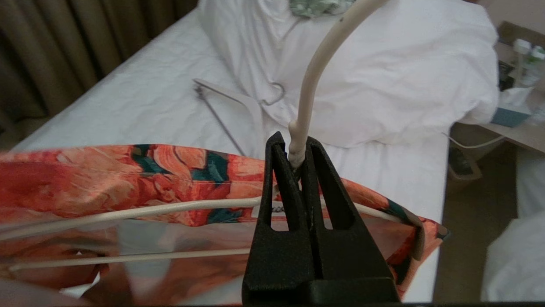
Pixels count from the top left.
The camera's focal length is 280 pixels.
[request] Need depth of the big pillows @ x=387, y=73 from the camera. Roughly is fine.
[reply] Maybe 83 cm.
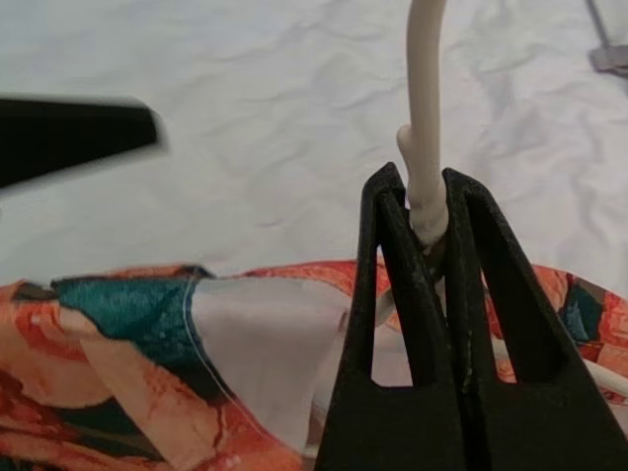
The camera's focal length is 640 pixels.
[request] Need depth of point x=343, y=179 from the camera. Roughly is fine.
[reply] Maybe 62 cm.
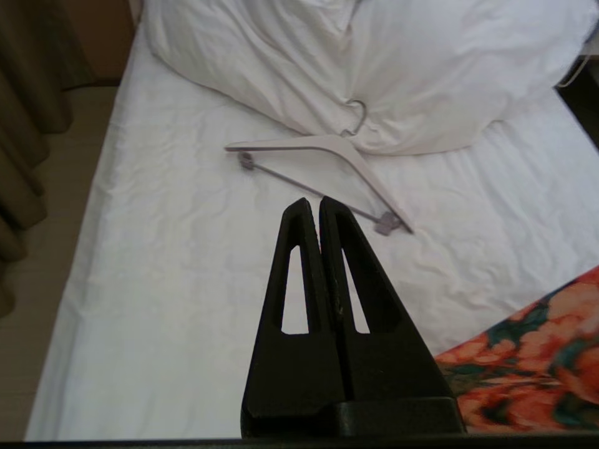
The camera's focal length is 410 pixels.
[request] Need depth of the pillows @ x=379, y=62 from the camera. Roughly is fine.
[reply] Maybe 85 cm.
